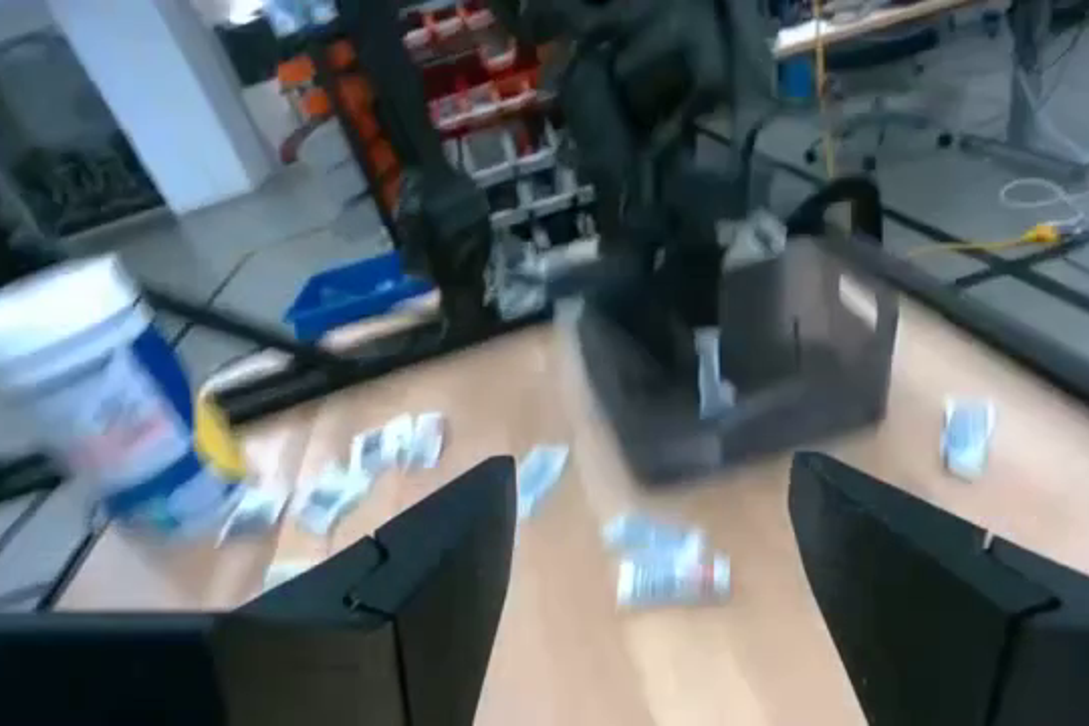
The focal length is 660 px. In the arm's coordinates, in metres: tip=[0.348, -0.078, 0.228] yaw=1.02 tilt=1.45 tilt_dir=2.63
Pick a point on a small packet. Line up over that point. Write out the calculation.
Small packet: pixel (541, 466)
Going straight down, the gripper lands: below the image
Gap right in the image ≈ -0.104 m
Gap up in the image ≈ 0.307 m
Image right, in the arm's axes = (cos(yaw), sin(yaw)) = (cos(1.02), sin(1.02)) = (0.523, 0.852)
Image up, in the arm's axes = (-sin(yaw), cos(yaw)) = (-0.852, 0.523)
Move = gap right · image right + gap up · image up = -0.104 · (0.523, 0.852) + 0.307 · (-0.852, 0.523) = (-0.316, 0.072) m
Goal = tip + move = (0.348, -0.078) + (-0.316, 0.072) = (0.032, -0.006) m
Length of the move = √((-0.316)² + 0.072²) = 0.324 m
Lined up before moving (within 0.02 m)? 0.324 ≥ 0.02, so no
